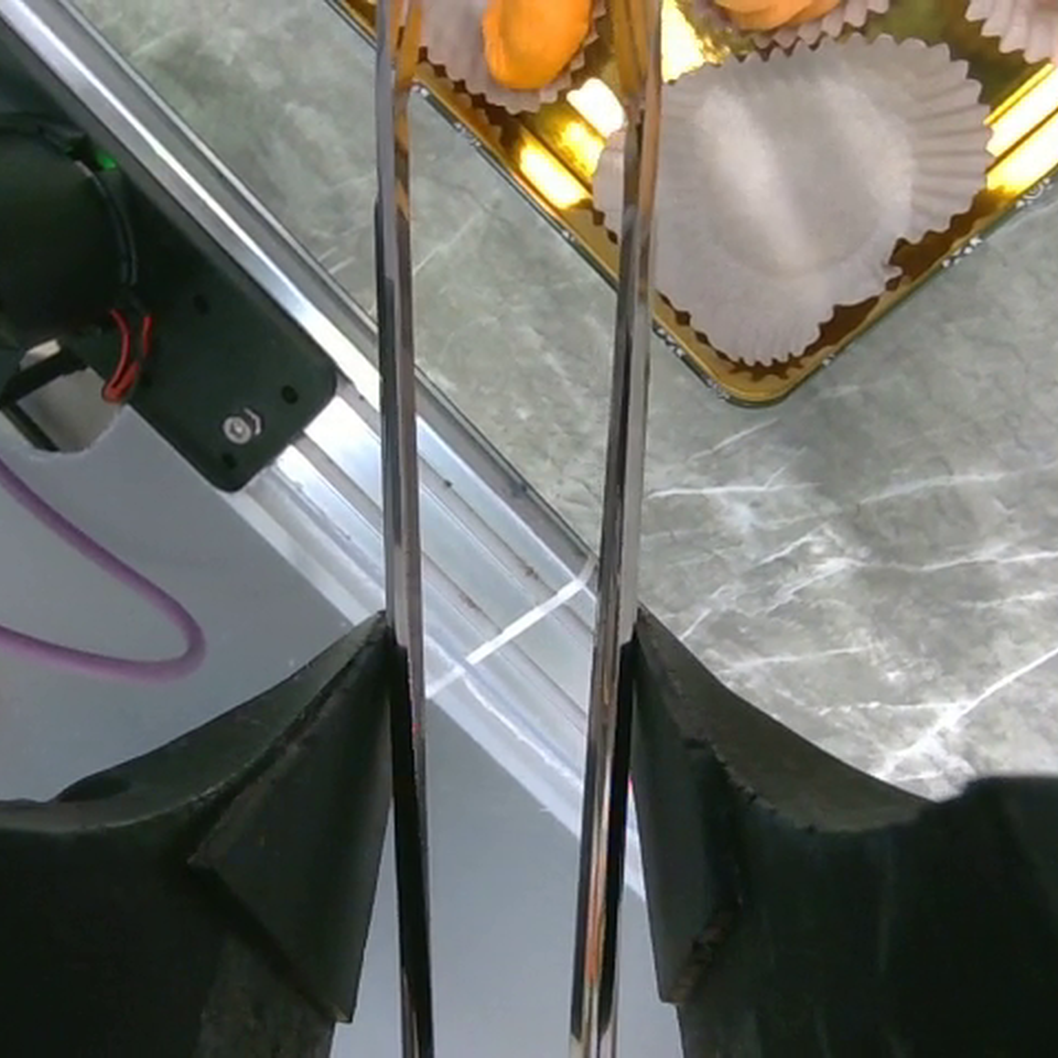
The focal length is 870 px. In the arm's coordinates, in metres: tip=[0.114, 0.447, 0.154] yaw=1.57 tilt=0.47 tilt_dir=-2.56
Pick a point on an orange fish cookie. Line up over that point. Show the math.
Orange fish cookie: at (534, 38)
Where the gripper would land: (653, 382)
Offset right in the image ~ -0.027 m
Offset up in the image ~ 0.093 m
Image right, in the arm's axes = (cos(yaw), sin(yaw)) = (cos(1.57), sin(1.57)) = (0.001, 1.000)
Image up, in the arm's axes = (-sin(yaw), cos(yaw)) = (-1.000, 0.001)
Move = offset right * image right + offset up * image up = -0.027 * (0.001, 1.000) + 0.093 * (-1.000, 0.001) = (-0.093, -0.027) m
New position = tip + move = (0.114, 0.447) + (-0.093, -0.027) = (0.021, 0.420) m
Distance to move = sqrt((-0.093)**2 + (-0.027)**2) = 0.097 m
Lined up to begin with (within 0.02 m)? 0.097 >= 0.02, so no
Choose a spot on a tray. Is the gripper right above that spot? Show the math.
Tray: at (1052, 111)
Where the gripper would land: (653, 382)
Offset right in the image ~ 0.088 m
Offset up in the image ~ 0.078 m
Image right, in the arm's axes = (cos(yaw), sin(yaw)) = (cos(1.57), sin(1.57)) = (0.001, 1.000)
Image up, in the arm's axes = (-sin(yaw), cos(yaw)) = (-1.000, 0.001)
Move = offset right * image right + offset up * image up = 0.088 * (0.001, 1.000) + 0.078 * (-1.000, 0.001) = (-0.078, 0.088) m
New position = tip + move = (0.114, 0.447) + (-0.078, 0.088) = (0.036, 0.535) m
Distance to move = sqrt((-0.078)**2 + 0.088**2) = 0.118 m
Lined up (within 0.02 m)? 0.118 >= 0.02, so no
